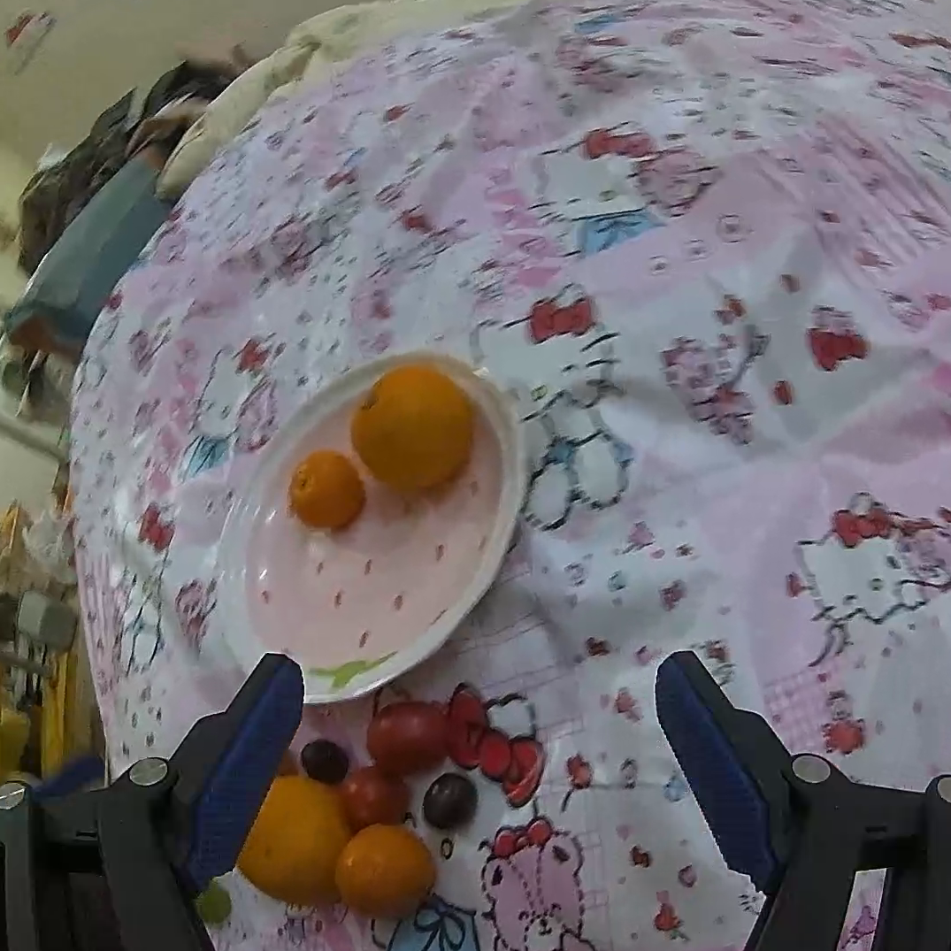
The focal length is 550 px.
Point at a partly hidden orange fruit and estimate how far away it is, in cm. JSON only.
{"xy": [410, 429], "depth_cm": 24.8}
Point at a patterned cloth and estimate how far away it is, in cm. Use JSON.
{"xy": [832, 281], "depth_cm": 19.3}
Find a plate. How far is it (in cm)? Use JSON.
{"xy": [360, 601], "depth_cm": 27.6}
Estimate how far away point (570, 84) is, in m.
0.331
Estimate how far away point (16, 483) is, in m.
1.891
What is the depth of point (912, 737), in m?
0.121
